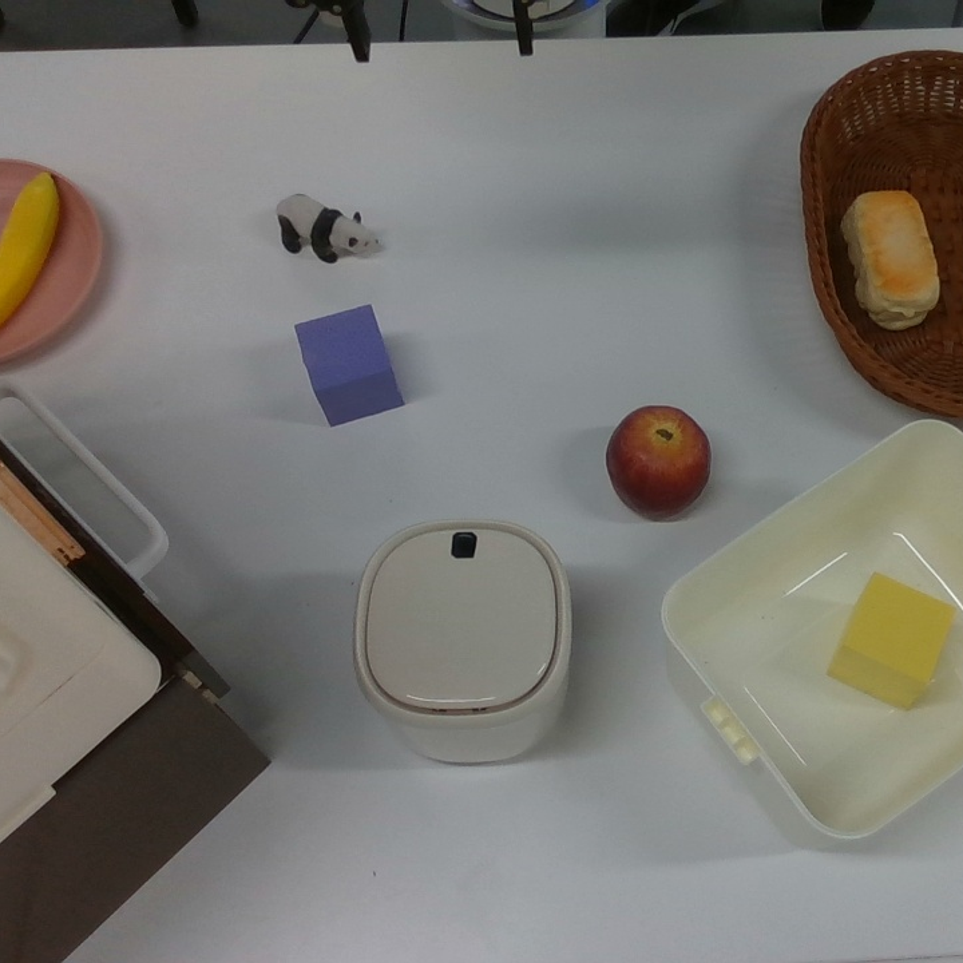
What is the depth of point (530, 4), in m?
0.638
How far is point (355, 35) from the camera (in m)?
0.657
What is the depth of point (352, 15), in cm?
64.4
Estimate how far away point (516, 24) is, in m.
0.653
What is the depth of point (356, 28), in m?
0.653
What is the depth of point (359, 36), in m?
0.659
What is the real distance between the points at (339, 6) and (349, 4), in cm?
0.6
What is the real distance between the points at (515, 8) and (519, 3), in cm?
0.6
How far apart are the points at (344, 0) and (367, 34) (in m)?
0.041
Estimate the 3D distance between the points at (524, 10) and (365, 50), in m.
0.095
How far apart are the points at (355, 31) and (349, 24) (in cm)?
0.5
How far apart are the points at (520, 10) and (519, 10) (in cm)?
0.1
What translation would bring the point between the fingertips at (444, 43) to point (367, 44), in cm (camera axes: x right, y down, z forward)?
-4.3, 0.3, -0.6
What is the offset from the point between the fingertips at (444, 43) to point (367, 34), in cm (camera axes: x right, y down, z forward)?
-4.3, -0.3, -0.5
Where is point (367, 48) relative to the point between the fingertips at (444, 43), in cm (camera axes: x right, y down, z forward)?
-4.3, 0.5, -0.6
